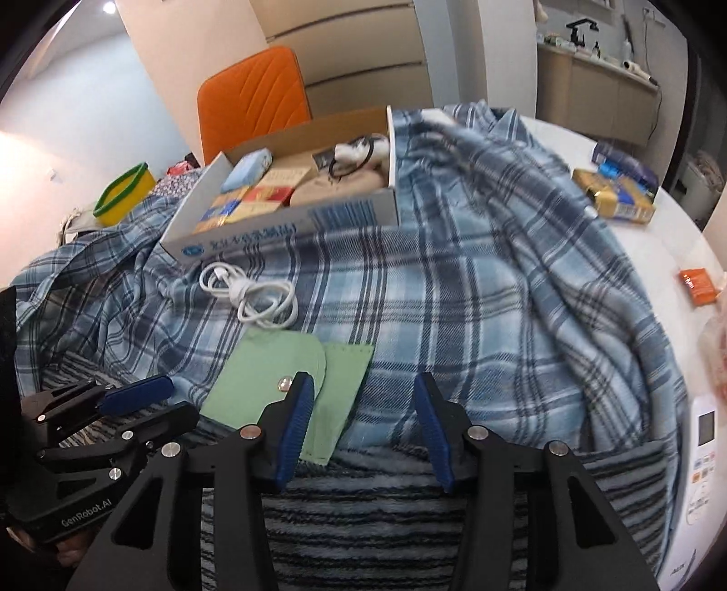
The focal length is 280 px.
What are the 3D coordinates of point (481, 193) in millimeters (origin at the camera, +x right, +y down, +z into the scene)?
(98, -94, 204)

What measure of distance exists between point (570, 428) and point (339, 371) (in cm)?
12.4

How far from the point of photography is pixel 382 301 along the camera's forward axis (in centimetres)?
17.7

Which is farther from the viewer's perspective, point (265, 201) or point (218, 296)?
point (265, 201)

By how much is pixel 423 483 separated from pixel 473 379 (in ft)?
0.192

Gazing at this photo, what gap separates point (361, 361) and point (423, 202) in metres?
0.146

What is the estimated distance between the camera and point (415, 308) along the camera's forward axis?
0.169 metres

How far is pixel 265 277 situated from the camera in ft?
0.694

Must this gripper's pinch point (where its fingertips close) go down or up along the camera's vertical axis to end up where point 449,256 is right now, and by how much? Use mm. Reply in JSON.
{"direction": "up", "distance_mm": 68}

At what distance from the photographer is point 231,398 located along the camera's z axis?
144 millimetres

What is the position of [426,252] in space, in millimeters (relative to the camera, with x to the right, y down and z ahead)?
(40, -34, 171)

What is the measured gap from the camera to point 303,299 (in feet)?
0.637

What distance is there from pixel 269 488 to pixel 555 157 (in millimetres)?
310

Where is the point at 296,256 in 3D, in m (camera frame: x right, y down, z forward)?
(-0.053, -0.039, 0.213)

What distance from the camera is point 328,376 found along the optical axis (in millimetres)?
140

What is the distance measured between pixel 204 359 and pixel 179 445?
13.9 centimetres

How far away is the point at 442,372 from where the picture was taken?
0.469ft

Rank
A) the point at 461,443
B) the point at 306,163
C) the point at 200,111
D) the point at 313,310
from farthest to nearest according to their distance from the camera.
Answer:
1. the point at 200,111
2. the point at 306,163
3. the point at 313,310
4. the point at 461,443

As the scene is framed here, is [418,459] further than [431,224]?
No

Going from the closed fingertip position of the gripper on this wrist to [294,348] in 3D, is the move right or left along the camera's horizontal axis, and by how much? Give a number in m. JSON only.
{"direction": "left", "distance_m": 0.041}

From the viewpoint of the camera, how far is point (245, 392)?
14.4cm

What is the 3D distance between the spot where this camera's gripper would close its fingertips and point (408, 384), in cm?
2.8

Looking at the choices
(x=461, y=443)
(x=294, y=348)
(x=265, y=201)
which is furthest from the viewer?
(x=265, y=201)

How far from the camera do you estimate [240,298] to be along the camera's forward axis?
0.185 m

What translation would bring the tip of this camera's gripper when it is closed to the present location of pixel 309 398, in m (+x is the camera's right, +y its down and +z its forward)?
(-0.023, 0.001, -0.020)

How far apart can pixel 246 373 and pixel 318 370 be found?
4.8 cm

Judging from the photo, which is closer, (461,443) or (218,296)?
(461,443)
